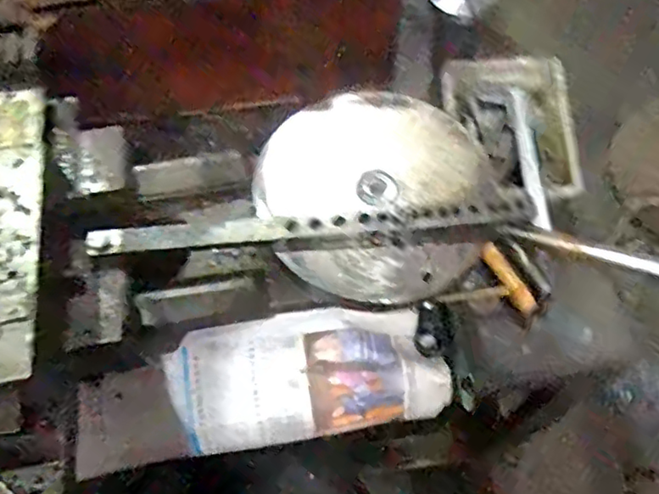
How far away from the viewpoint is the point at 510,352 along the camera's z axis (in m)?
0.590

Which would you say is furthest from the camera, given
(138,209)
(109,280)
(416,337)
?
(416,337)

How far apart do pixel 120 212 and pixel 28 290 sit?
13.0 centimetres

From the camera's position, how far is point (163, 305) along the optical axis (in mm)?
462

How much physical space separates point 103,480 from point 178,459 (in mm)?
65

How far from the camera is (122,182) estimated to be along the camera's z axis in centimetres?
51.8

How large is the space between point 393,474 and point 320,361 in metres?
0.132

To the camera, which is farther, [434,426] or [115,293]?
[434,426]

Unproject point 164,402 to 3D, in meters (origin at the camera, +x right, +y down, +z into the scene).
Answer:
(-0.147, 0.138, 0.544)

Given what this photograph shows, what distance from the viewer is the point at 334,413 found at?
21.36 inches

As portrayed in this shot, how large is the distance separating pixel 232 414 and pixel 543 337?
30.3 centimetres

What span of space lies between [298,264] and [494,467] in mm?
295

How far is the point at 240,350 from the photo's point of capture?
542 millimetres

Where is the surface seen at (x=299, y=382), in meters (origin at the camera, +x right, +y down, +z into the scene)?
(-0.026, 0.119, 0.539)

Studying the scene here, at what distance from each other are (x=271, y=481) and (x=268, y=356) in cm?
11.5

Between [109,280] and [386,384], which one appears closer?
[109,280]

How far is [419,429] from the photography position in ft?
1.908

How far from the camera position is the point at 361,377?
538 millimetres

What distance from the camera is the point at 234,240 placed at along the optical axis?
1.517ft

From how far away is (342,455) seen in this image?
0.563 m

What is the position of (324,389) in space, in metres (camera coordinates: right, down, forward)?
(-0.004, 0.125, 0.540)

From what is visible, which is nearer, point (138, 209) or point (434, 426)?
point (138, 209)

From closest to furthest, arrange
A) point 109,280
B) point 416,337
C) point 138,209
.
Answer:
point 109,280
point 138,209
point 416,337
